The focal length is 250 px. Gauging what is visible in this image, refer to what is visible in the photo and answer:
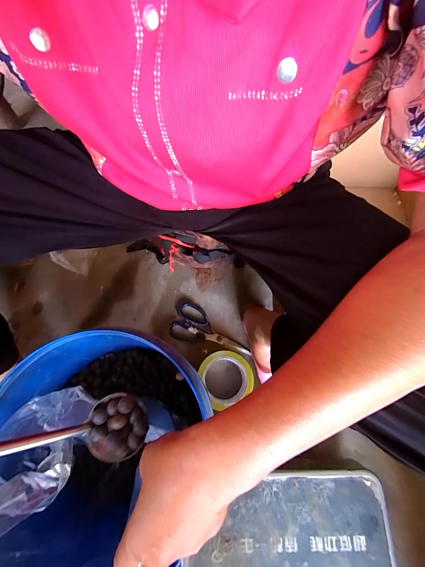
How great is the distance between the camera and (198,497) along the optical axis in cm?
15.6

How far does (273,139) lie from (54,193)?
0.260 metres

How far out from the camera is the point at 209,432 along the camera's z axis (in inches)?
6.19

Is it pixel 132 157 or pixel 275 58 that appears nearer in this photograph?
pixel 275 58

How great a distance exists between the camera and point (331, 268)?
0.755ft

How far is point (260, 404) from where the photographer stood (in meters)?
0.154

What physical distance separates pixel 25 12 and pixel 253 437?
0.857 feet

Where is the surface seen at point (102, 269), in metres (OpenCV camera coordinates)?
(-0.263, -0.034, 0.595)

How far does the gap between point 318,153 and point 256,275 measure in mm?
415

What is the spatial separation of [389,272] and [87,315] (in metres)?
0.570

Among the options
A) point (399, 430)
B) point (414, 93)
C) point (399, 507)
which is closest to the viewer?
point (414, 93)

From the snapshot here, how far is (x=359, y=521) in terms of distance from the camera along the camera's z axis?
0.376 m

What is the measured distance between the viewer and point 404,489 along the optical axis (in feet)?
1.558

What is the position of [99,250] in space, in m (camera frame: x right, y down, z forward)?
(-0.273, -0.079, 0.604)

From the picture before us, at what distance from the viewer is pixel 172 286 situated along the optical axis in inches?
23.24

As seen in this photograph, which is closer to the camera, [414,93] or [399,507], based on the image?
[414,93]

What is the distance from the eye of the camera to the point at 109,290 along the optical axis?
581 millimetres

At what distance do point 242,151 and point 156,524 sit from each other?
0.249m

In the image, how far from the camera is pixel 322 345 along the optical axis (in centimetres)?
15.7

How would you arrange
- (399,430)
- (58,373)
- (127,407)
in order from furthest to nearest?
(58,373) → (127,407) → (399,430)

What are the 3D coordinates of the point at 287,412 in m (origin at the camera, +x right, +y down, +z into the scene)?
(0.043, 0.075, 0.144)

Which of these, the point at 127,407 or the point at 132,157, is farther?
the point at 127,407
